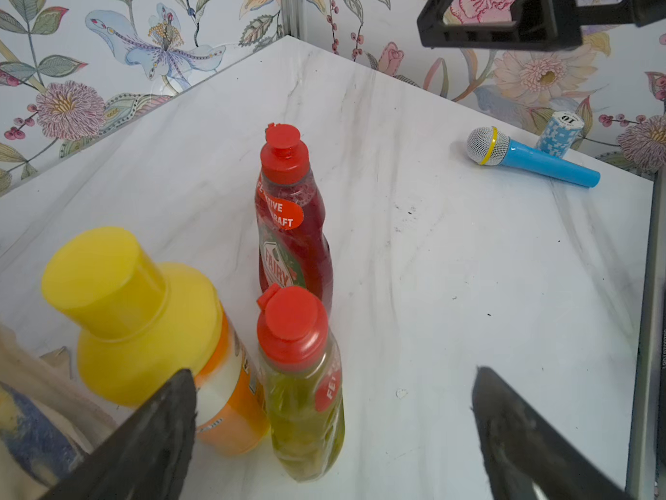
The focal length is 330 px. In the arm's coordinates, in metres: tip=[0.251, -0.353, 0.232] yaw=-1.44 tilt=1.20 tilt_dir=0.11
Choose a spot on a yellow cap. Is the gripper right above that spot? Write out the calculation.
Yellow cap: at (103, 284)
Going straight down, the gripper lands at: (329, 440)
Error right in the image ≈ -0.070 m
Error up in the image ≈ 0.022 m
Image right, in the arm's axes = (cos(yaw), sin(yaw)) = (cos(-1.44), sin(-1.44)) = (0.130, -0.991)
Image up, in the arm's axes = (-sin(yaw), cos(yaw)) = (0.991, 0.130)
Move = error right × image right + error up × image up = -0.070 × (0.130, -0.991) + 0.022 × (0.991, 0.130) = (0.013, 0.072) m
Target = tip + move = (0.251, -0.353) + (0.013, 0.072) = (0.264, -0.281) m
Distance to move = √(0.013² + 0.072²) = 0.073 m
Lined up (within 0.02 m)? 0.073 ≥ 0.02, so no
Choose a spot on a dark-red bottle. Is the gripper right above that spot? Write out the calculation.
Dark-red bottle: at (290, 203)
Going straight down, the gripper lands at: (329, 440)
Error right in the image ≈ -0.027 m
Error up in the image ≈ 0.110 m
Image right, in the arm's axes = (cos(yaw), sin(yaw)) = (cos(-1.44), sin(-1.44)) = (0.130, -0.991)
Image up, in the arm's axes = (-sin(yaw), cos(yaw)) = (0.991, 0.130)
Move = error right × image right + error up × image up = -0.027 × (0.130, -0.991) + 0.110 × (0.991, 0.130) = (0.105, 0.041) m
Target = tip + move = (0.251, -0.353) + (0.105, 0.041) = (0.356, -0.312) m
Distance to move = √(0.105² + 0.041²) = 0.113 m
Lined up (within 0.02 m)? 0.113 ≥ 0.02, so no
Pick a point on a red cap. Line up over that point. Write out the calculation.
Red cap: at (283, 155)
Going straight down, the gripper lands at: (329, 440)
Error right in the image ≈ -0.029 m
Error up in the image ≈ 0.122 m
Image right, in the arm's axes = (cos(yaw), sin(yaw)) = (cos(-1.44), sin(-1.44)) = (0.130, -0.991)
Image up, in the arm's axes = (-sin(yaw), cos(yaw)) = (0.991, 0.130)
Move = error right × image right + error up × image up = -0.029 × (0.130, -0.991) + 0.122 × (0.991, 0.130) = (0.117, 0.045) m
Target = tip + move = (0.251, -0.353) + (0.117, 0.045) = (0.368, -0.308) m
Distance to move = √(0.117² + 0.045²) = 0.125 m
Lined up to begin with (within 0.02 m)? 0.125 ≥ 0.02, so no
